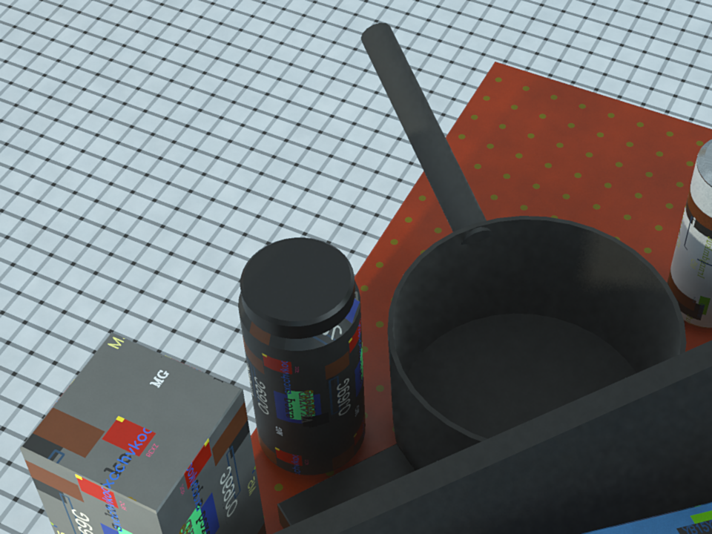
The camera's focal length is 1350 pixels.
How far off is the jar seen at <304, 354> from whoever took this picture?
a: 162.2cm
b: 48.0cm
c: 72.1cm
d: 108.1cm
Answer:
c
Please report the distance between the lens and the point at <409, 128>.
a: 86.3cm
b: 45.0cm
Answer:
a
What's the range from the camera to the point at <72, 21>?
a: 69.1cm
b: 38.3cm
c: 224.8cm
d: 124.6cm
Answer:
c
